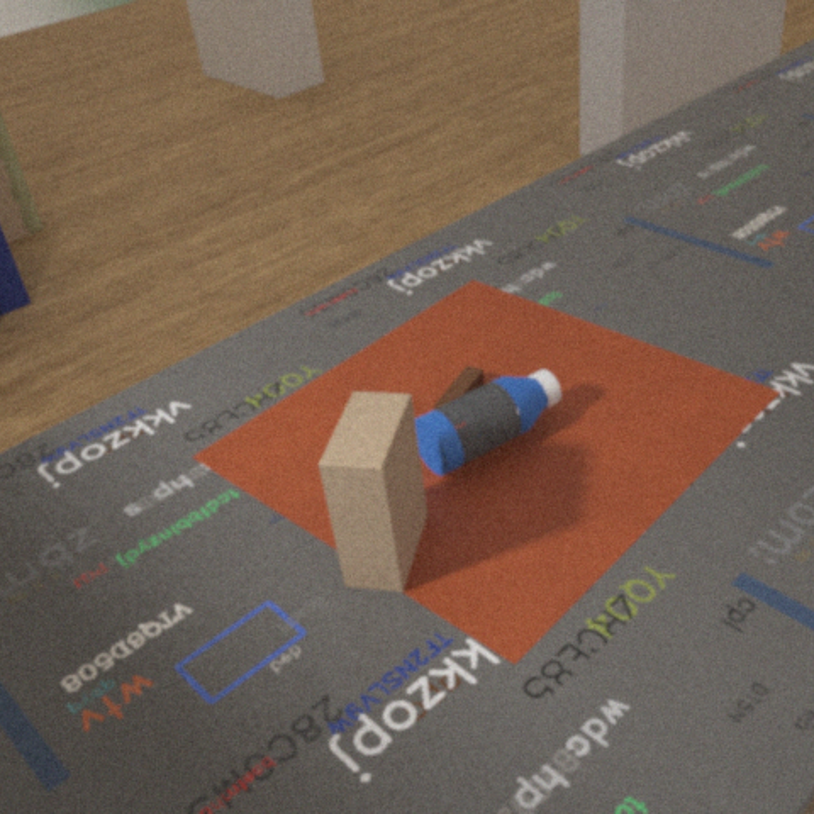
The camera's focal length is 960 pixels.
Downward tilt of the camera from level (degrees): 36
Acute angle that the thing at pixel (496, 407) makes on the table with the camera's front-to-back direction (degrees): 62
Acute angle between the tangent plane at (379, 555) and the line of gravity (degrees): 0
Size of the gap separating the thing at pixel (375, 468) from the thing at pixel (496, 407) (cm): 3.4
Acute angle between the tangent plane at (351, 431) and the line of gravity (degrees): 90
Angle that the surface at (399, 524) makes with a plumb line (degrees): 1
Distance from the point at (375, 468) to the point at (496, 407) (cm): 17.4
